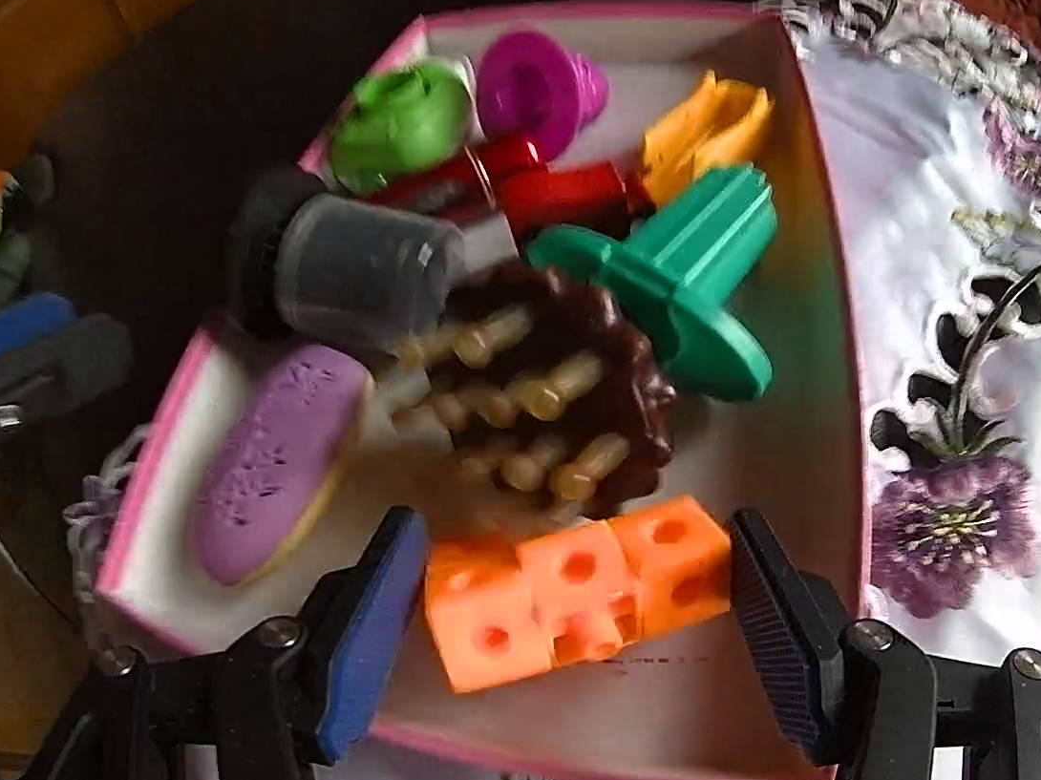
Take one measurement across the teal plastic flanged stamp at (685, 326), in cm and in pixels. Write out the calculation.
Real size ≈ 5.0 cm
Endpoints: (646, 217), (712, 398)
Size in the image = √((712 − 646)² + (398 − 217)²) = 193 px
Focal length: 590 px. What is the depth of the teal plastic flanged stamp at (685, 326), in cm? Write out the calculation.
Depth = focal length × real size ÷ size in the image = 590 × 5.0 ÷ 193 = 15.3 cm
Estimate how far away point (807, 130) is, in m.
0.183
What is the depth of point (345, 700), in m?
0.067
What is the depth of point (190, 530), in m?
0.148
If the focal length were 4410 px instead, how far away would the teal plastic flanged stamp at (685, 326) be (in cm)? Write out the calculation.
Depth = focal length × real size ÷ size in the image = 4410 × 5.0 ÷ 193 = 114.2 cm
